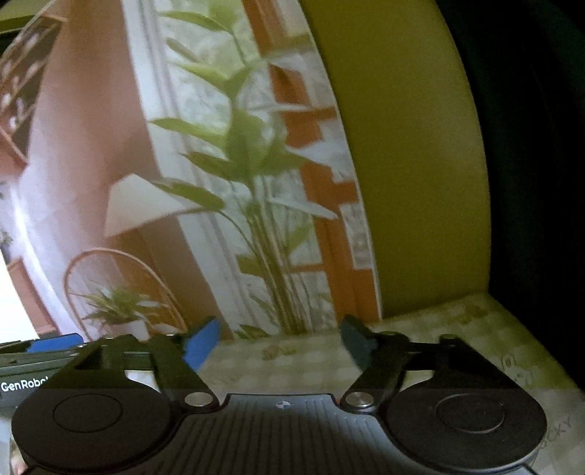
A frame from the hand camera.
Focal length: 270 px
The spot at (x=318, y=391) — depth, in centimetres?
43.7 centimetres
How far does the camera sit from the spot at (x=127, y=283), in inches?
26.3 inches
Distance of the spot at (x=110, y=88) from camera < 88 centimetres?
yes
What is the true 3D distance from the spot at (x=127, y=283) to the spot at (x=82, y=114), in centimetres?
47.9 centimetres
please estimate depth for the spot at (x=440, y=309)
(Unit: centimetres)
54.3 centimetres
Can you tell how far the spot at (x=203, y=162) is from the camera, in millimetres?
527 millimetres
